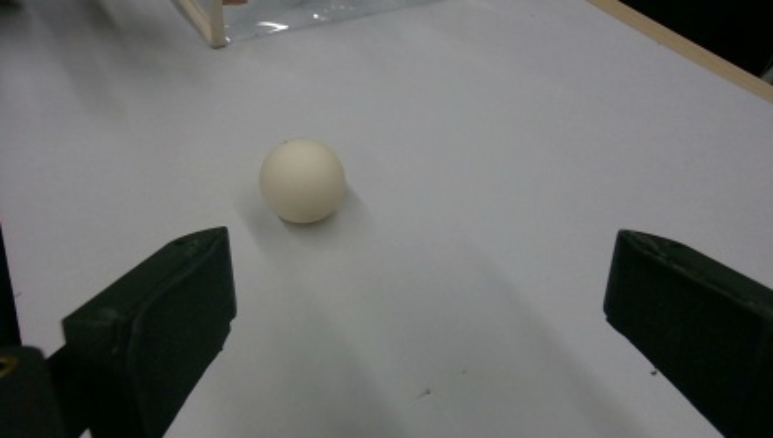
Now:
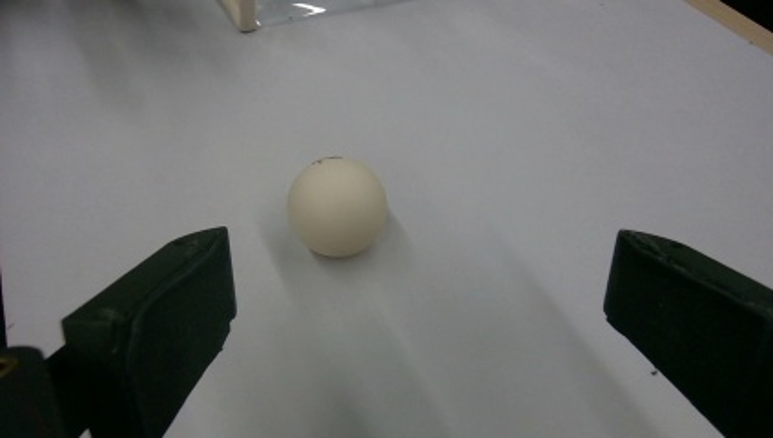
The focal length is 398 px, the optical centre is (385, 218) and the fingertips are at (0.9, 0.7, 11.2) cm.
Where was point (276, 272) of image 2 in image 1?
[254, 242]
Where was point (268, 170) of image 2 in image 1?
[243, 160]
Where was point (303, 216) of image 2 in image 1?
[274, 189]
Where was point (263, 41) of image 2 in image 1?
[233, 54]
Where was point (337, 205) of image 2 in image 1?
[302, 175]
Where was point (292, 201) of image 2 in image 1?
[264, 178]
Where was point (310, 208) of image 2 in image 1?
[280, 182]
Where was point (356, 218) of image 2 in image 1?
[318, 186]
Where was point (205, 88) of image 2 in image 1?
[181, 96]
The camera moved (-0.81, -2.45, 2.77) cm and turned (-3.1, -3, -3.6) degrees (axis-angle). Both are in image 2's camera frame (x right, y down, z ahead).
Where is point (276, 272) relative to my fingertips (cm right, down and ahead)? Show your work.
Same point in image 1: (254, 242)
Lens distortion: small
Corrected for the turn = (254, 242) rotated by (3.1, 3, 3.6) degrees = (276, 213)
Shift in y = 213 − 272 = -59 px
Pixels from centre = 213 − 218 = -5 px
Depth = (focal length × move down − pixels from centre × move ahead) ÷ shift = (398 × (-2.45) − (-5) × 2.77) ÷ (-59) = (-975.1 − (-13.85)) ÷ (-59) = -961.25 ÷ (-59) = 16.3 cm
Right of the camera = (x − centre x) × depth ÷ focal length = (276 − 385) × 16.3 ÷ 398 = -4.5 cm
Down from the camera = (y − centre y) × depth ÷ focal length = (272 − 218) × 16.3 ÷ 398 = 2.2 cm
From the fingertips = (right, down, depth) − fingertips = (-4.5, 2.2, 16.3) − (0.9, 0.7, 11.2) = (-5.4, 1.5, 5.1) cm
Between the fingers? no
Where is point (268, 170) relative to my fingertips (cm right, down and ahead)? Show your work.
Same point in image 1: (243, 160)
Lens distortion: small
Corrected for the turn = (243, 160) rotated by (3.1, 3, 3.6) degrees = (269, 131)
Shift in y = 131 − 170 = -39 px
Pixels from centre = 131 − 218 = -87 px
Depth = (focal length × move down − pixels from centre × move ahead) ÷ shift = (398 × (-2.45) − (-87) × 2.77) ÷ (-39) = (-975.1 − (-240.99)) ÷ (-39) = -734.11 ÷ (-39) = 18.8 cm
Right of the camera = (x − centre x) × depth ÷ focal length = (268 − 385) × 18.8 ÷ 398 = -5.5 cm
Down from the camera = (y − centre y) × depth ÷ focal length = (170 − 218) × 18.8 ÷ 398 = -2.3 cm
From the fingertips = (right, down, depth) − fingertips = (-5.5, -2.3, 18.8) − (0.9, 0.7, 11.2) = (-6.4, -3.0, 7.6) cm
Between the fingers? no
